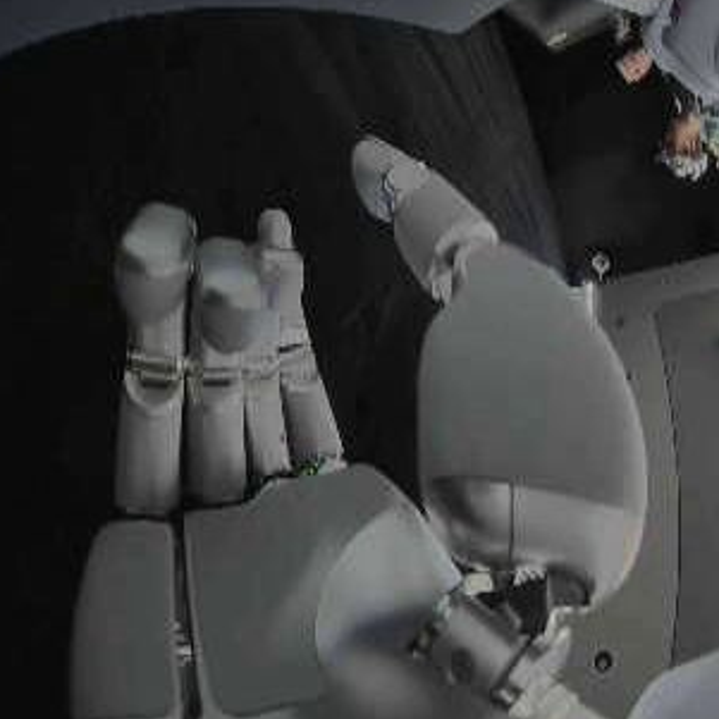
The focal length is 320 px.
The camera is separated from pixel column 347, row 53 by 70.6 cm.
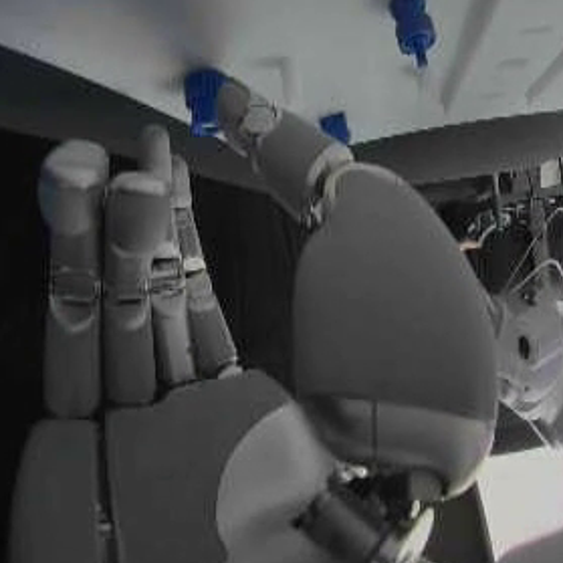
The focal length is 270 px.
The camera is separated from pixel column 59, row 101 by 10.0 cm.
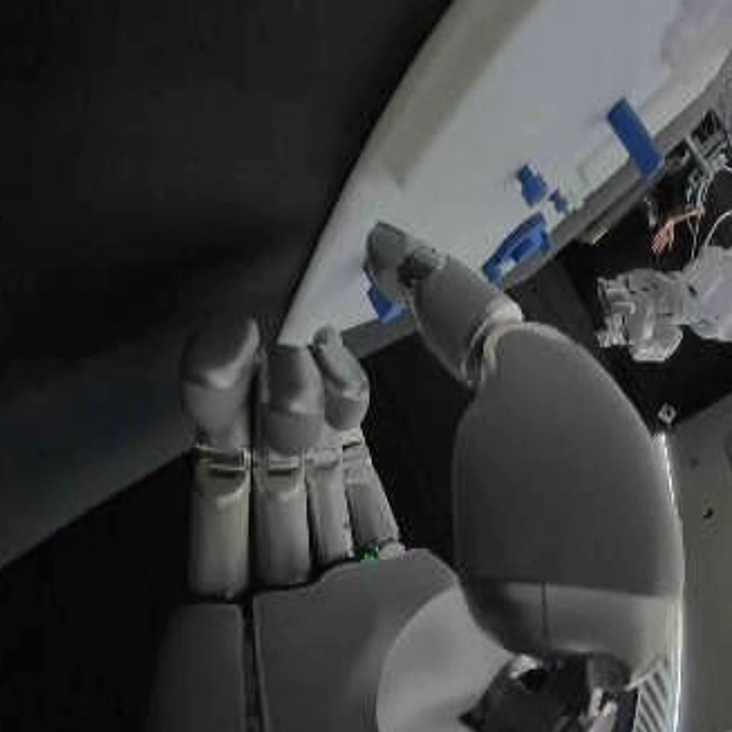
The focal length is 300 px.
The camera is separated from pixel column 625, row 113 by 10.7 cm.
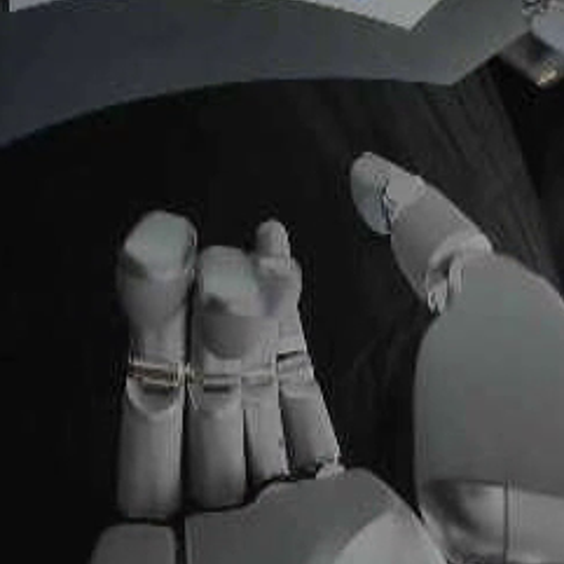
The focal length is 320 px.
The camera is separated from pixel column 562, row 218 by 220.1 cm.
